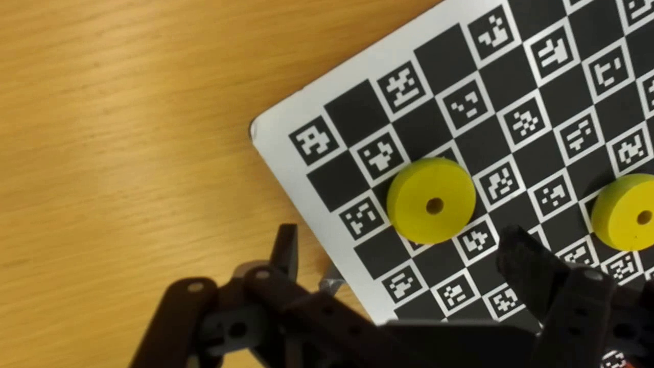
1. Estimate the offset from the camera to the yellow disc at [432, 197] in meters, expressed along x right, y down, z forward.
0.042, 0.005, 0.152
